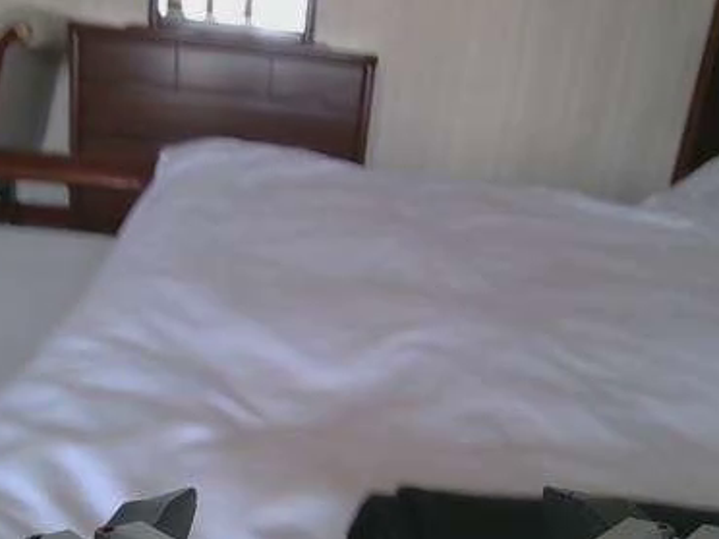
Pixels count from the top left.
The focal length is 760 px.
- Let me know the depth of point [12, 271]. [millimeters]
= 1178
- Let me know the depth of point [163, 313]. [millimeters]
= 548
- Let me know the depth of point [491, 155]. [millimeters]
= 3626
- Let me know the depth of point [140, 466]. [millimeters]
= 349
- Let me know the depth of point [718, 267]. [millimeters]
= 954
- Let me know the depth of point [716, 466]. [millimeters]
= 450
